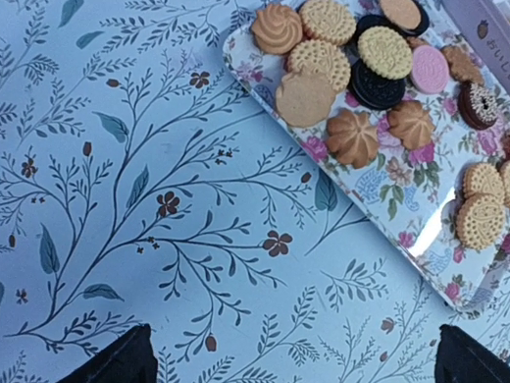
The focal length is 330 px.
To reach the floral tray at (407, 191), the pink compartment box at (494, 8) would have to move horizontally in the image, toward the left.
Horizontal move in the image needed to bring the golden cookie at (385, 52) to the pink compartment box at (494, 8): right.
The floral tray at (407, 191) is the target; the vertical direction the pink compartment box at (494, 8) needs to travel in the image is down.
